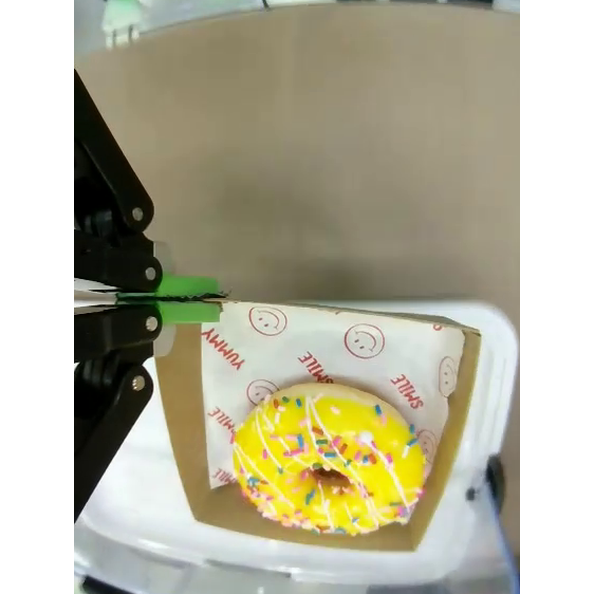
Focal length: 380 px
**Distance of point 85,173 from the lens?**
Around 81 millimeters.

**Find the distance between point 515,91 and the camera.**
Around 240 millimeters.

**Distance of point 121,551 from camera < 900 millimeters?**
Yes.

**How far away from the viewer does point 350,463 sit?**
It's 173 millimeters away.

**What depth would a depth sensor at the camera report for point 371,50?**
I'd estimate 256 millimeters.

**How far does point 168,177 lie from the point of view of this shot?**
Somewhere near 304 millimeters.

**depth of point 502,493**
Roughly 235 millimeters.

